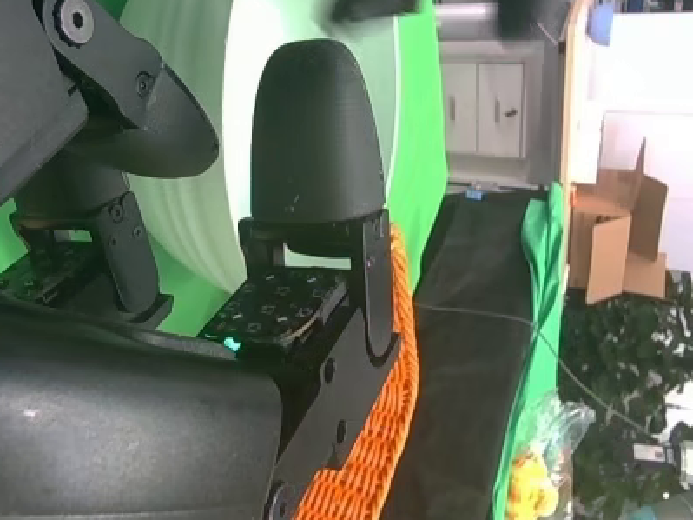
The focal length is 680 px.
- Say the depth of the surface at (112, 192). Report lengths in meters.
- About 0.16m
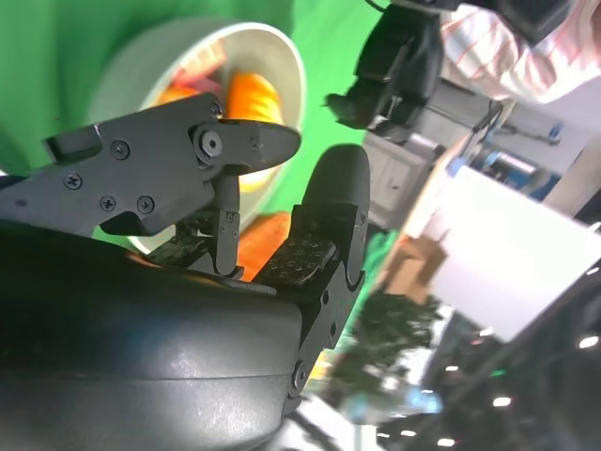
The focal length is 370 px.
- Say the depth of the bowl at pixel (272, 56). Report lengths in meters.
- About 0.31m
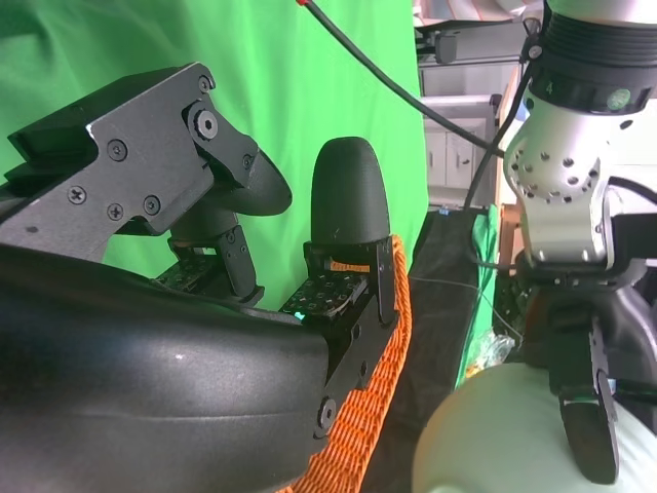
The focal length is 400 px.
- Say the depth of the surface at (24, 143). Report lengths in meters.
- About 0.10m
